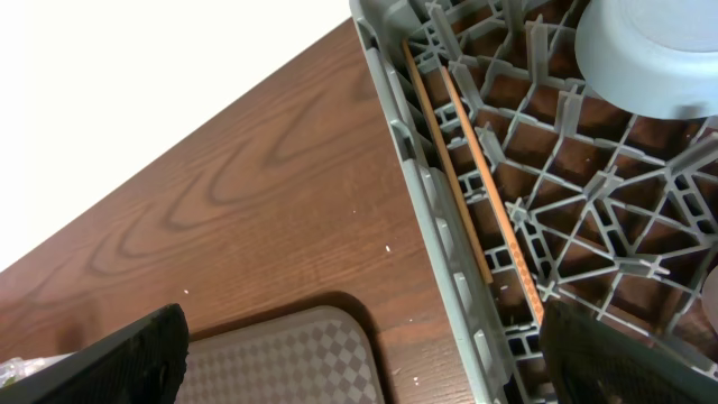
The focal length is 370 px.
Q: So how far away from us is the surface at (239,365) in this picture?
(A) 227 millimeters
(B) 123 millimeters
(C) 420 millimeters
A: C
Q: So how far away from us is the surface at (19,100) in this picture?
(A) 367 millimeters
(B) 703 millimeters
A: A
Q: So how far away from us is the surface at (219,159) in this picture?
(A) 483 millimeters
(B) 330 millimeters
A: A
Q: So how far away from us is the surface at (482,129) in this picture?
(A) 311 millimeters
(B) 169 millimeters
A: A
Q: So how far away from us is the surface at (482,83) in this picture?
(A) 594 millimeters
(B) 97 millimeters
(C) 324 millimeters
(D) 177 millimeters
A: C
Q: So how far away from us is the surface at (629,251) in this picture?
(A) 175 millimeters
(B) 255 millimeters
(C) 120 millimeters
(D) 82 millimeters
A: B
